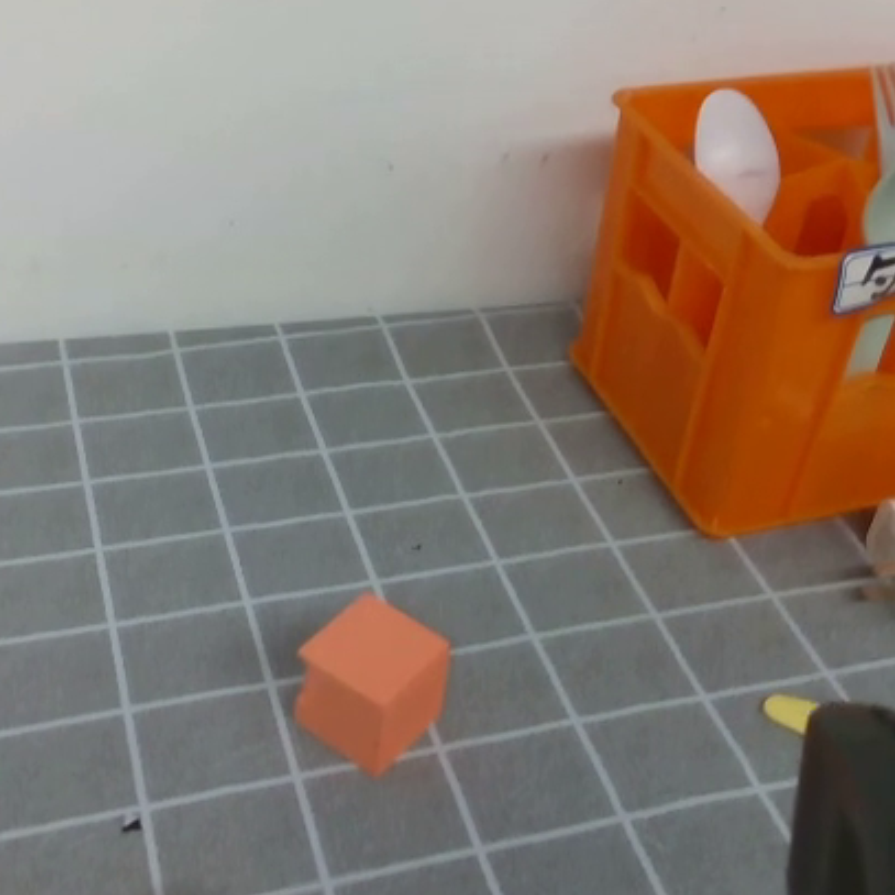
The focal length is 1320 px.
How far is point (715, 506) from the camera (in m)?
0.552
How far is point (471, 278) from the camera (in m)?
0.687
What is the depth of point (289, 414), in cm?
61.1
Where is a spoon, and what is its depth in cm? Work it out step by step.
Position in the image: (733, 150)
Opposite edges: (700, 110), (776, 186)
Apparent span = √((776 - 700)² + (186 - 110)²) = 107 px
Real span ≈ 4.2 cm
Depth = focal length · real span / apparent span = 1320 · 4.2 / 107 = 51.8 cm
